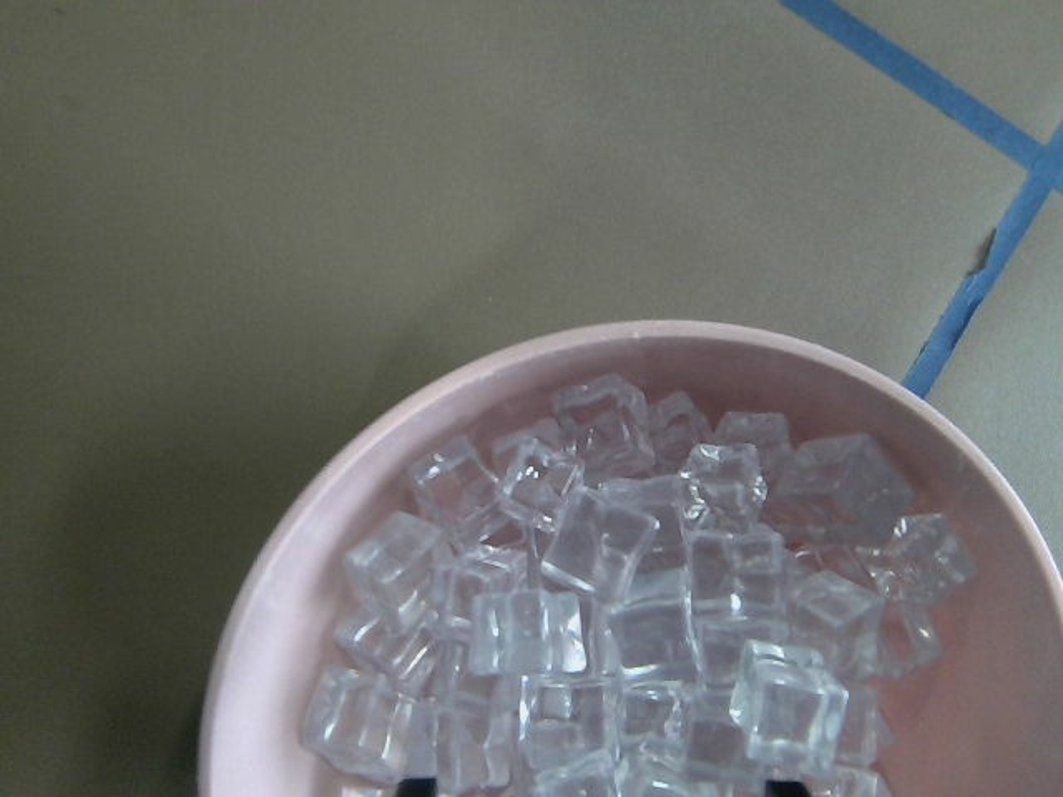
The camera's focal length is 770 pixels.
(1) What sign is the pink bowl located at x=975, y=718's horizontal offset from centre if leftward counts as positive, negative or positive?
Solution: Negative
(2) Within the frame, could more equal-width items be lined up side by side to the right of the pink bowl located at x=975, y=718 than to its left?
Solution: No
